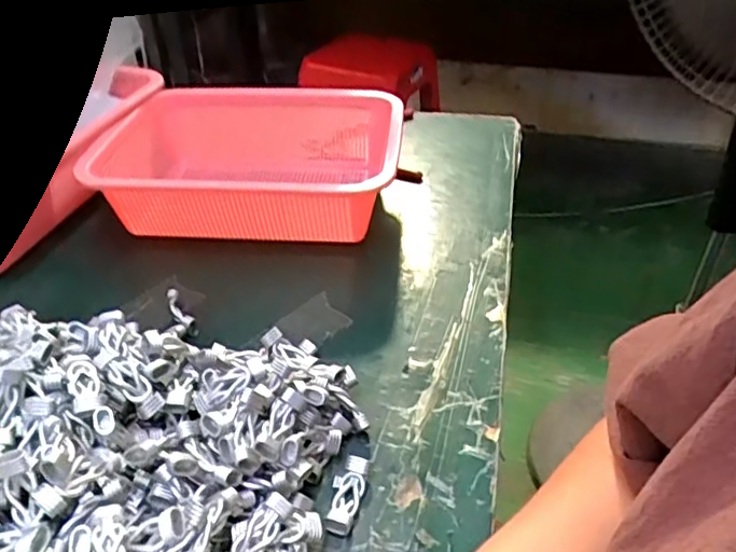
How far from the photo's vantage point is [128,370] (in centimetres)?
36.1

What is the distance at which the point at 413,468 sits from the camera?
37.4 centimetres

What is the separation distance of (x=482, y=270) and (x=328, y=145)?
0.215 m

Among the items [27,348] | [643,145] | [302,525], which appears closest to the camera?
[302,525]

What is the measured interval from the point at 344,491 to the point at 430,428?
7.0 cm

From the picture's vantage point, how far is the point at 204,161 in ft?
2.082

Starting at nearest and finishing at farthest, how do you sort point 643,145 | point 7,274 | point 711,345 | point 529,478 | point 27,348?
point 711,345 → point 27,348 → point 7,274 → point 529,478 → point 643,145

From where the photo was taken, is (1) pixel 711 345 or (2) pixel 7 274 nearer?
(1) pixel 711 345

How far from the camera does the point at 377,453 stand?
1.266ft

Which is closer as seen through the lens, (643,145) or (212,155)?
(212,155)

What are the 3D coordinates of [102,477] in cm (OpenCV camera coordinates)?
(-13.2, 10.0, 31.6)

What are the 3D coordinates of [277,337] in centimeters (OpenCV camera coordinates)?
(-6.3, 4.3, 44.4)

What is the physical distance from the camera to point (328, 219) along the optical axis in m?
0.519

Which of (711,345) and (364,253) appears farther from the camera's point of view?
(364,253)

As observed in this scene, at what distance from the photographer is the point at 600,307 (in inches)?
61.86

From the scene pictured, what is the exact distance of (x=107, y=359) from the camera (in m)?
0.363

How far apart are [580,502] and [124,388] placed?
0.806 ft

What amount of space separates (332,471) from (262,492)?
48 mm

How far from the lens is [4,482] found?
0.300 m

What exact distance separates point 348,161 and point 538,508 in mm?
430

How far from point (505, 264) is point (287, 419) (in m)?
0.247

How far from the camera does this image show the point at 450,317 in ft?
1.576

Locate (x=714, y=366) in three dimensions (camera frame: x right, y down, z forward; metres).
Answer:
(0.116, 0.030, 0.213)
